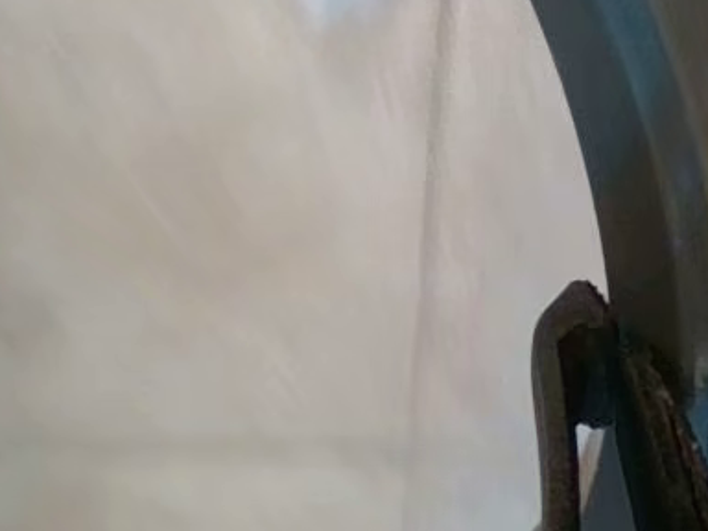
The surface at (284, 284) is farther from the camera than the surface at (644, 47) by 48 centimetres.
The Euclidean distance from the surface at (67, 155) to the surface at (284, 284) measures 11 centimetres.
The camera sees the surface at (120, 242) at a depth of 58 centimetres.
The camera is separated from the surface at (203, 330) by 59 centimetres.
The surface at (41, 52) is at a depth of 55 centimetres.
